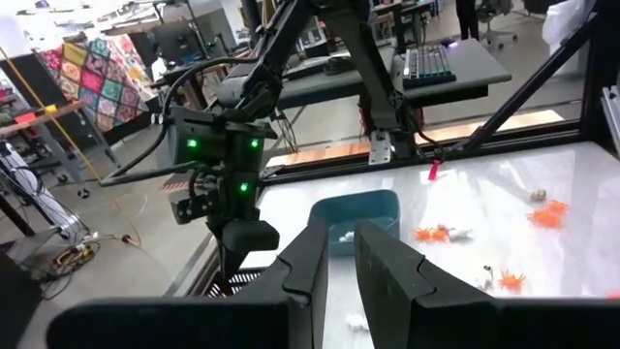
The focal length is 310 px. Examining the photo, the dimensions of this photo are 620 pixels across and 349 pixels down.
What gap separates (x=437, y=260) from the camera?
464 mm

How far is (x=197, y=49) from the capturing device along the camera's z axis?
4245 millimetres

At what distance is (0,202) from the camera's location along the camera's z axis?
9.410ft

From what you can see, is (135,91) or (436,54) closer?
(436,54)

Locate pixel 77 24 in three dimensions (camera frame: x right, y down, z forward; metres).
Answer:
(-3.508, -2.271, 4.616)

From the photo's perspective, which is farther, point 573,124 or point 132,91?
point 132,91

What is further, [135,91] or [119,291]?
[135,91]

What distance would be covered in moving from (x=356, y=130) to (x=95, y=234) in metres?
2.613

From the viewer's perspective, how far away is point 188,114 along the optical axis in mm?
358

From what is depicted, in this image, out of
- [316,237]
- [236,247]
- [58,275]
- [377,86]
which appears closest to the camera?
[316,237]

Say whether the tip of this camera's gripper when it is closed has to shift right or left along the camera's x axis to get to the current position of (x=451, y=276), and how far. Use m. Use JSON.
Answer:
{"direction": "right", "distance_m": 0.020}

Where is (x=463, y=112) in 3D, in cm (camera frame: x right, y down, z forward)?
(125.4, -53.6, 259.7)

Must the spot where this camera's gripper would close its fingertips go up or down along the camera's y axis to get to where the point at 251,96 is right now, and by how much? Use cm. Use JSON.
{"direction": "up", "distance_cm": 12.0}

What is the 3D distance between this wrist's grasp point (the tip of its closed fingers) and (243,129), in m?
0.310

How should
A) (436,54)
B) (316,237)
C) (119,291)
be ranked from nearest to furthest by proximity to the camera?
(316,237), (436,54), (119,291)

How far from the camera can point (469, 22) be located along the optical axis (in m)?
3.431

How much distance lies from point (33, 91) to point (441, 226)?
16.435 ft

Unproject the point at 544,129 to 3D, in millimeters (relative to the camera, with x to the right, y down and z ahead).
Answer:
(493, -102, 659)

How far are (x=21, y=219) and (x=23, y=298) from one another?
127.8 cm

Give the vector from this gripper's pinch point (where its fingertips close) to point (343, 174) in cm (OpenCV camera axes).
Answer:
(6.4, -2.7, 65.3)

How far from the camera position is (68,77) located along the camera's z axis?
4594 mm

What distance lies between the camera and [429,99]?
0.938 meters

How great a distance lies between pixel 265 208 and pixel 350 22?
0.427 meters

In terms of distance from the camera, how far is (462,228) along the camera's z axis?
0.504m

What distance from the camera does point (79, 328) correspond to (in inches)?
1.41

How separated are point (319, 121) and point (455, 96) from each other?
111.00 inches

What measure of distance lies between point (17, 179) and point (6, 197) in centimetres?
73.9
